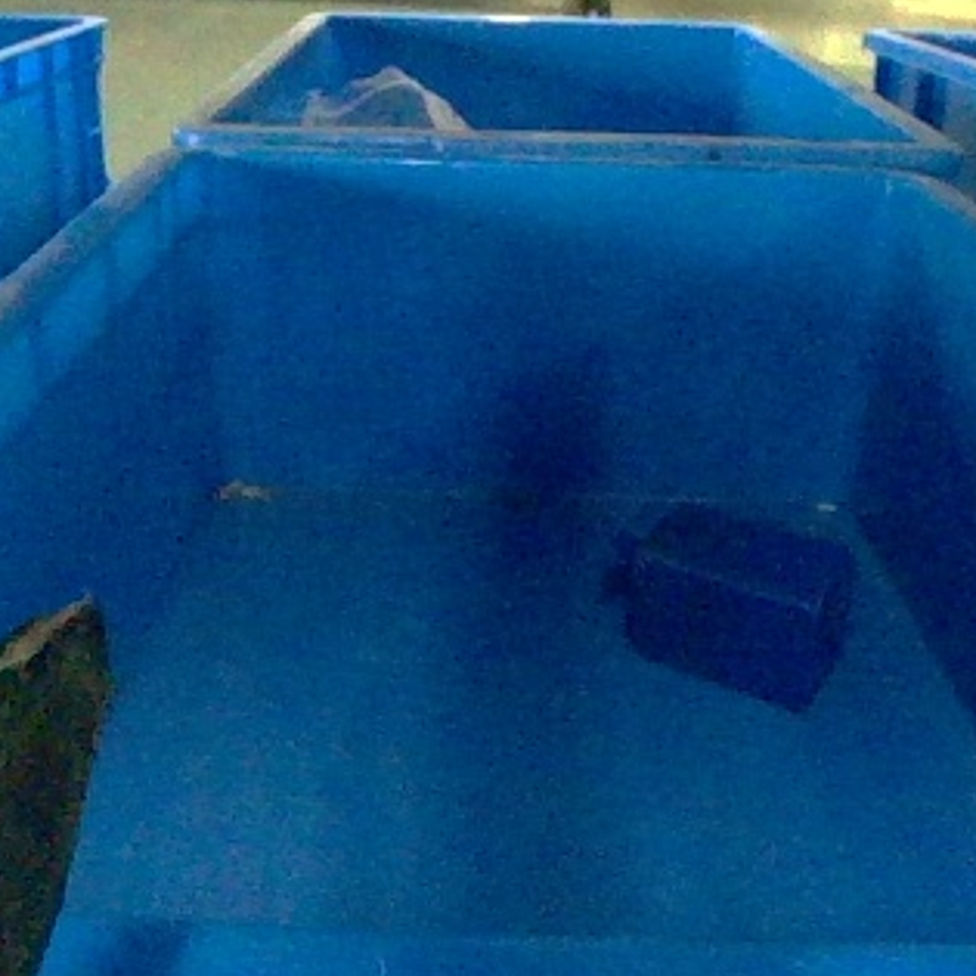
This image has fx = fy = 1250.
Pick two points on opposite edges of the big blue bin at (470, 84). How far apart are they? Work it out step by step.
True span ≈ 34.1 cm
Edges: (239, 75), (877, 101)
Span in the image = √((877 - 239)² + (101 - 75)²) = 639 px
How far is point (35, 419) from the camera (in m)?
0.337
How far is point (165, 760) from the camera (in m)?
0.411
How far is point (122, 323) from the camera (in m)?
0.420
